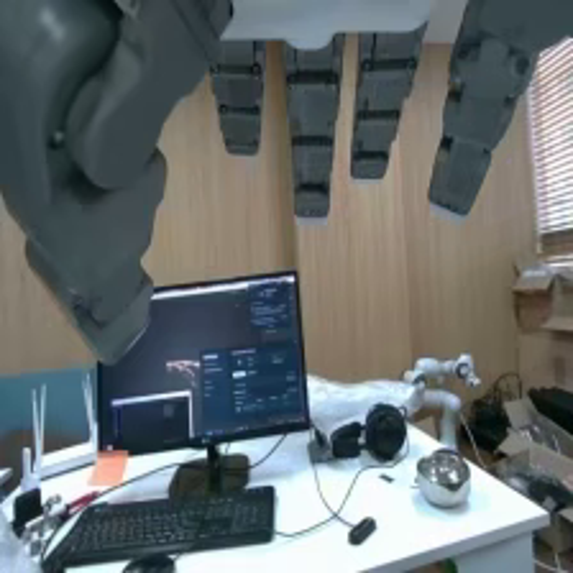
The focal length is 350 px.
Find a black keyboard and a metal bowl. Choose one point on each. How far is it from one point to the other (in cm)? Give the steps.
Black keyboard: pixel (106, 533), depth ≈ 73.9 cm
Metal bowl: pixel (443, 477), depth ≈ 74.7 cm
Difference across the image ≈ 72.6 cm
Depth difference = 74.7 - 73.9 = 0.8 cm
Straight-line distance = √(difference across the image² + depth difference²) = √(72.6² + 0.8²) = 72.6 cm
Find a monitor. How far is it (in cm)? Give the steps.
Pixel: (223, 361)
Edges: (99, 377), (302, 352)
Apparent size = √((302 - 99)² + (377 - 352)²) = 205 px
Physical size ≈ 54.3 cm
Depth = focal length × physical size / apparent size = 350 × 54.3 / 205 = 92.7 cm
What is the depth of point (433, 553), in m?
0.62
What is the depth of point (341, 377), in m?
2.63
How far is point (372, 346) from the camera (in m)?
2.68
